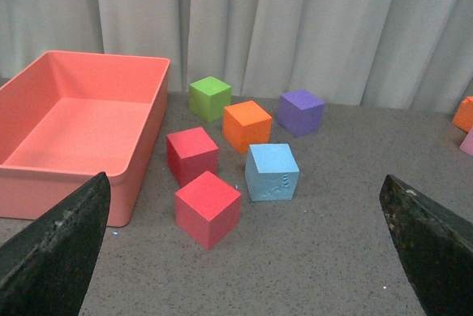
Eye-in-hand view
- in-hand camera vertical offset from the gripper axis to the red cube at pixel column 208, row 202: 201 mm down
- end effector approach offset of the red cube at pixel column 208, row 202: 205 mm
- left/right shift for the red cube at pixel column 208, row 202: 15 mm left
